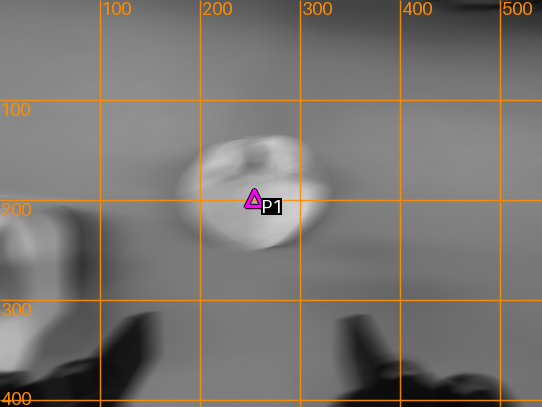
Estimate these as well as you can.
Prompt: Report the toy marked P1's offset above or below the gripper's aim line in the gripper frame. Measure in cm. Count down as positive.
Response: -3.9

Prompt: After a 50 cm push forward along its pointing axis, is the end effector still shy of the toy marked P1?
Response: No.

